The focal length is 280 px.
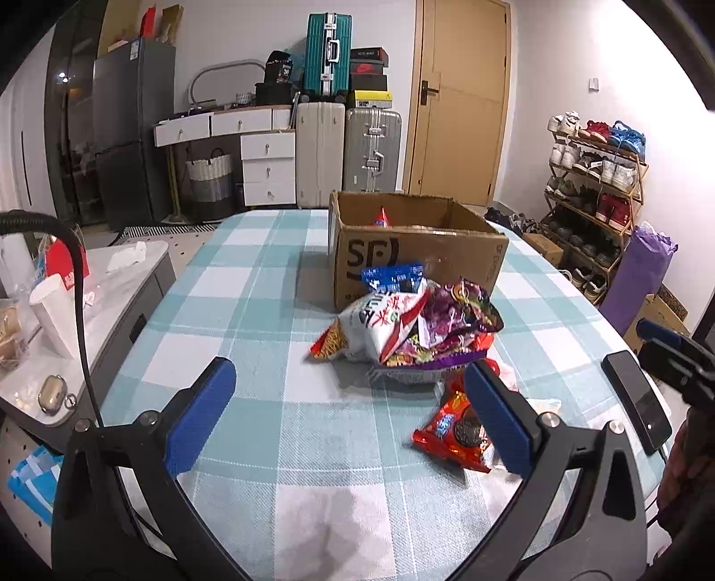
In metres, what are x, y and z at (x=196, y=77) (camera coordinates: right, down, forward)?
(-1.380, -1.810, 1.655)

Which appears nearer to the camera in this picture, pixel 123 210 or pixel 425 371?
pixel 425 371

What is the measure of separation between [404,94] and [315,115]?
1.090 m

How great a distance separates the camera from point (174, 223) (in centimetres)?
193.7

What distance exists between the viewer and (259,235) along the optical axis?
1.961ft

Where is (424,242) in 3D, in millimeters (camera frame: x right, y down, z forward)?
(89, -45, 320)

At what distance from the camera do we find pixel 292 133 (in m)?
1.737

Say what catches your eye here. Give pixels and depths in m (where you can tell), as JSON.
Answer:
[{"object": "open cardboard box", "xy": [416, 250], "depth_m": 0.325}, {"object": "black phone", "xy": [637, 400]}, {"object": "red cookie pack", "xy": [456, 433], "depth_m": 0.200}, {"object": "shoe rack", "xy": [595, 178]}, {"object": "low side table", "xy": [111, 305]}]

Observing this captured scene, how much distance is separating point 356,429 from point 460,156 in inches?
116.25

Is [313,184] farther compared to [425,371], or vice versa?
[313,184]

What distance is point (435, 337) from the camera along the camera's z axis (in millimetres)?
278

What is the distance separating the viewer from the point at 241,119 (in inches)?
62.96

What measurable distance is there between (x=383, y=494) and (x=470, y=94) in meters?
3.120

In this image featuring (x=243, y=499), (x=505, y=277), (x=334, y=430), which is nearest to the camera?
(x=243, y=499)

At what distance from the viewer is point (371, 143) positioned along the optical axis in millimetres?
1792

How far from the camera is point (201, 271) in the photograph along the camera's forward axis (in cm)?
45.8

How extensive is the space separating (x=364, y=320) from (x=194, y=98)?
2666 millimetres

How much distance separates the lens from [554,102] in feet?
5.483
